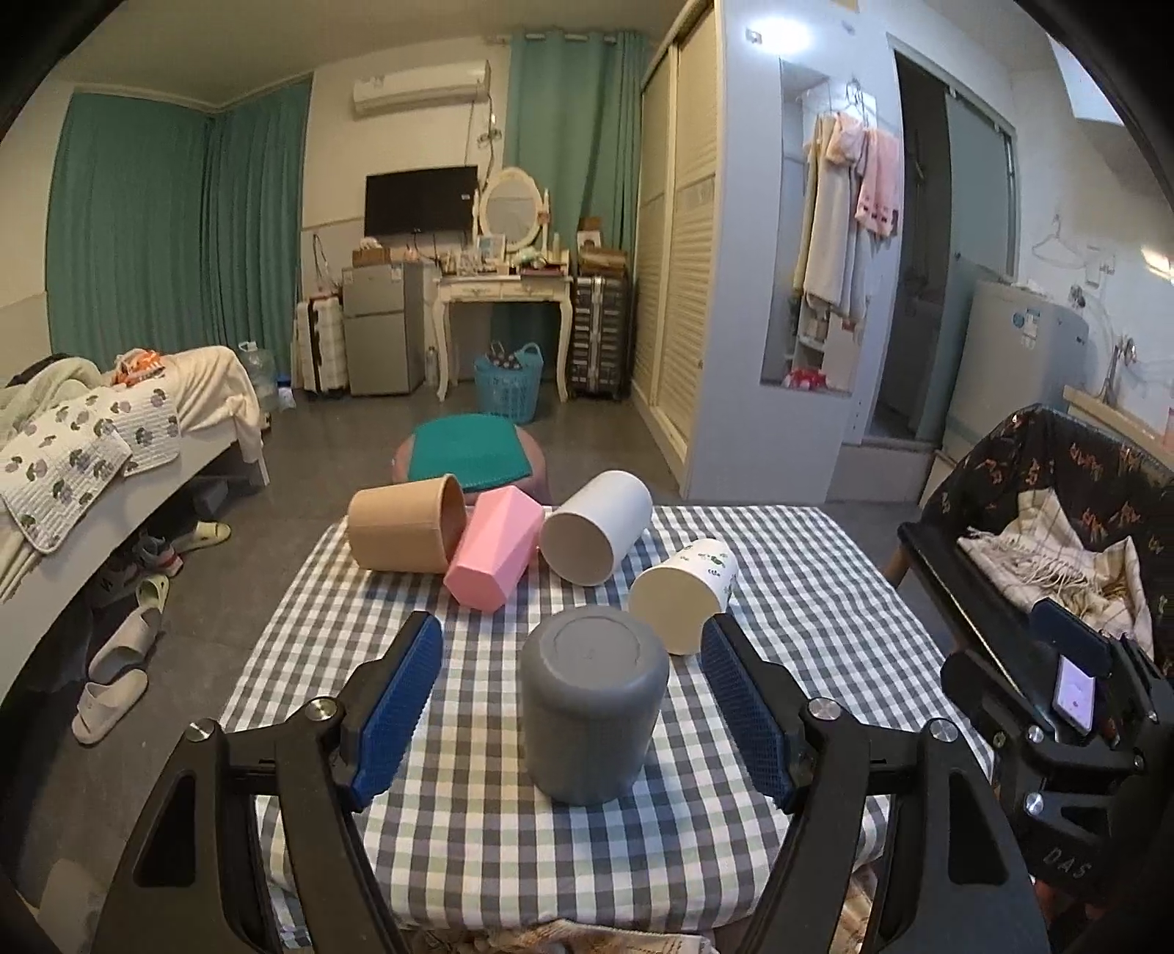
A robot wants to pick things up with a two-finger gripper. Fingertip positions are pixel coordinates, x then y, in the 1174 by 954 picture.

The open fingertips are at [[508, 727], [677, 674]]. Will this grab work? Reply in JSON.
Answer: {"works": true}

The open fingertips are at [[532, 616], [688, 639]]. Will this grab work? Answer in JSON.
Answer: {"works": false, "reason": "slips"}

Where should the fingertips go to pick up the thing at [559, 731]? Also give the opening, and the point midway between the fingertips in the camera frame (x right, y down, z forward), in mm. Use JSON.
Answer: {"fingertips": [[502, 682], [685, 699]], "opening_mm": 89, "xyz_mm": [11, 90, 201]}

